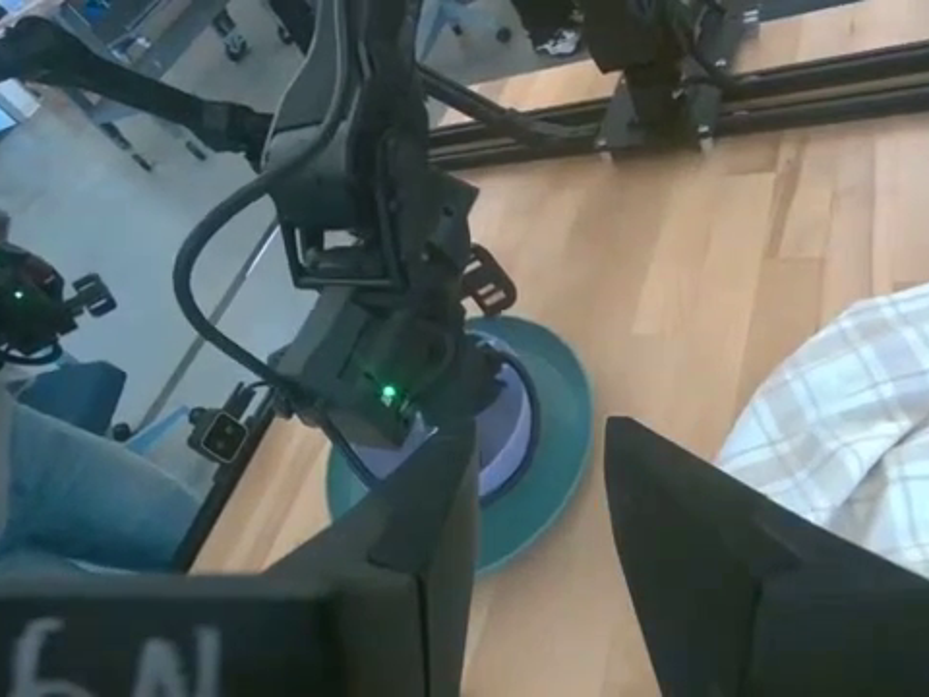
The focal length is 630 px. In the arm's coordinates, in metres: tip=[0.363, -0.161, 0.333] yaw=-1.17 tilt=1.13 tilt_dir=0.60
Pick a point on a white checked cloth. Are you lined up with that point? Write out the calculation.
White checked cloth: at (910, 434)
Where the gripper would land, going straight down: below the picture
Gap right in the picture ≈ 0.147 m
Gap up in the picture ≈ 0.150 m
Picture right, in the arm's axes = (cos(yaw), sin(yaw)) = (cos(-1.17), sin(-1.17)) = (0.390, -0.921)
Picture up, in the arm's axes = (-sin(yaw), cos(yaw)) = (0.921, 0.390)
Move = gap right × picture right + gap up × picture up = 0.147 × (0.390, -0.921) + 0.150 × (0.921, 0.390) = (0.195, -0.077) m
Goal = tip + move = (0.363, -0.161) + (0.195, -0.077) = (0.558, -0.238) m
Length of the move = √(0.195² + (-0.077)²) = 0.210 m
Lined up (within 0.02 m)? 0.210 ≥ 0.02, so no
